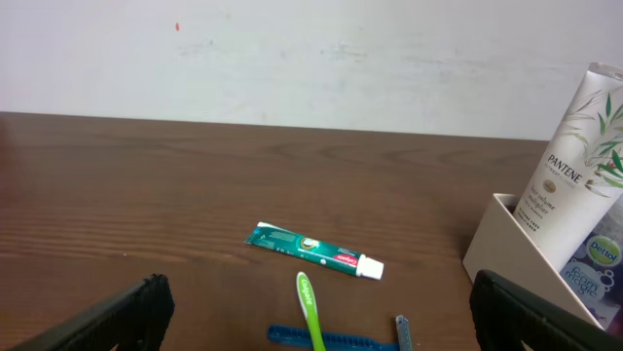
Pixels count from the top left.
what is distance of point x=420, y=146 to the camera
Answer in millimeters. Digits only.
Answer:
581
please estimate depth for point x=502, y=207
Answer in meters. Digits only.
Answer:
0.272
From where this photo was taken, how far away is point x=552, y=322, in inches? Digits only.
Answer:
2.6
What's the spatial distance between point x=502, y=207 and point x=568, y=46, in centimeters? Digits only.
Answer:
47.3
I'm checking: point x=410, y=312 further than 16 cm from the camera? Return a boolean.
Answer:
true
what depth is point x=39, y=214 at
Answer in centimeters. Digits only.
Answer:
35.3
